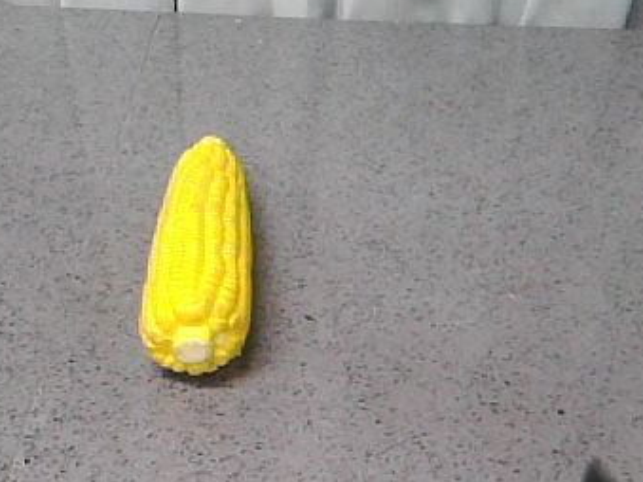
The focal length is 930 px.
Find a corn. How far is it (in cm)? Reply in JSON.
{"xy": [194, 319], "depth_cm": 40.3}
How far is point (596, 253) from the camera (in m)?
0.51
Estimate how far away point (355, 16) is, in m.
0.73
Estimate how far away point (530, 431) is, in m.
0.41
